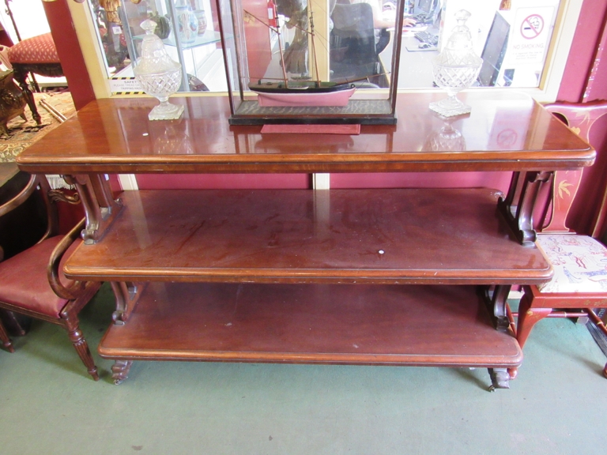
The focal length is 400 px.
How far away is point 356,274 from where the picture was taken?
1.28 m

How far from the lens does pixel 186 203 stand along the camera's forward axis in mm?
1668

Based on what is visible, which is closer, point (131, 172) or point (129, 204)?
point (131, 172)

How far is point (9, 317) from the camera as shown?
1.96m

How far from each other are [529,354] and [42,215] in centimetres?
256

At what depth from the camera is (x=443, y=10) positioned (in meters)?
1.45

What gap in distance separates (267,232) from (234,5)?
0.75 meters

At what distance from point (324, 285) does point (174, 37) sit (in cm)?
120

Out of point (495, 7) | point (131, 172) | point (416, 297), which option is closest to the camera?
point (131, 172)

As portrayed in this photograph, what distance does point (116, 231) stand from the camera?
1.52 m

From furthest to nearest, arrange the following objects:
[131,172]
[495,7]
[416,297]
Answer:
[416,297], [495,7], [131,172]

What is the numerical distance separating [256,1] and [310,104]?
35cm

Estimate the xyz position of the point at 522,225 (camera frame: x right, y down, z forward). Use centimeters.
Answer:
(74, -1, 136)

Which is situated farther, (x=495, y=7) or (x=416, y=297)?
(x=416, y=297)

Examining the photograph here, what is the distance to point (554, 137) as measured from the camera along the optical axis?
1.17 m

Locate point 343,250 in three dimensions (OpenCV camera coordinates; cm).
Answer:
(14, 8, 138)

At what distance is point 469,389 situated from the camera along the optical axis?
5.59 feet

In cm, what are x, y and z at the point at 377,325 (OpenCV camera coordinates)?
(30, 40, 162)

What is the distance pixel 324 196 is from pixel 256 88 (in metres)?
0.56

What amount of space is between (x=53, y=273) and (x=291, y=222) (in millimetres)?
916

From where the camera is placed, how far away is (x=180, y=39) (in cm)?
156

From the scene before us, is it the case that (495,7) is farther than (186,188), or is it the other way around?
(186,188)

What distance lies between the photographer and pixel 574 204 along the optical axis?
6.14 ft
